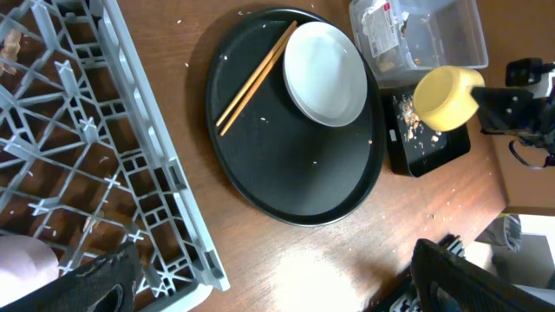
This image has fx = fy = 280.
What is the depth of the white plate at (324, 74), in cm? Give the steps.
Real span: about 18.1 cm
Edges: (325, 22), (325, 124)
Apparent span = 124 - 22 = 102 px
Depth = focal length * real span / apparent span = 280 * 18.1 / 102 = 49.7 cm
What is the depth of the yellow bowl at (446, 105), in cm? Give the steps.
Real span: about 11.0 cm
Edges: (437, 130), (455, 67)
Apparent span = sqrt((455 - 437)^2 + (130 - 67)^2) = 66 px
Depth = focal length * real span / apparent span = 280 * 11.0 / 66 = 46.7 cm
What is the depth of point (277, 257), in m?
0.427
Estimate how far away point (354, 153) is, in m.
0.533
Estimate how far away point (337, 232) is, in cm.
49.4
